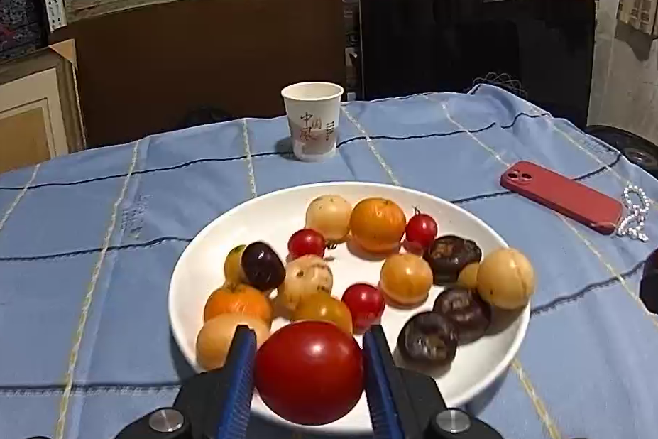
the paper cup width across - 5.7 cm.
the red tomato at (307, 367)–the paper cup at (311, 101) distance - 40.7 cm.
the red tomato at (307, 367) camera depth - 10.6 cm.
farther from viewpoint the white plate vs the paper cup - The paper cup.
